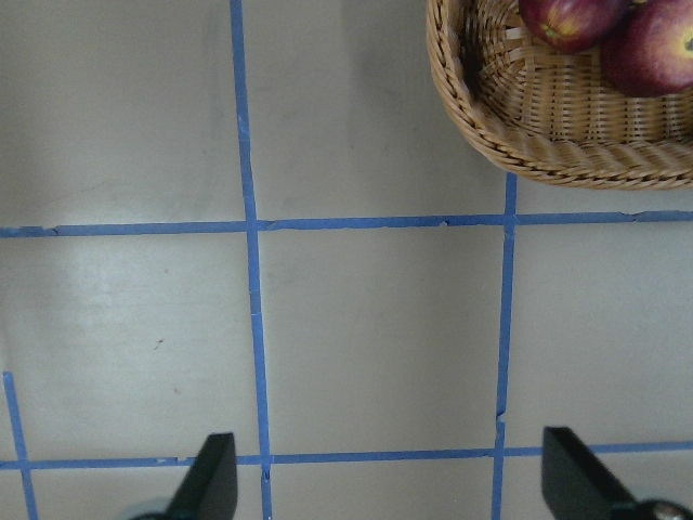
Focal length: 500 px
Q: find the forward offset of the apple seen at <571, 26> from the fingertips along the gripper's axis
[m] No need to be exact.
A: 0.24 meters
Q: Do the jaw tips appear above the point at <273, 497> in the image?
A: yes
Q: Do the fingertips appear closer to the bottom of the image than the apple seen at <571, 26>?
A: yes
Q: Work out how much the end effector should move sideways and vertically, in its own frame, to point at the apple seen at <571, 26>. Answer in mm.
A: 152 millimeters to the right, then 206 millimeters up
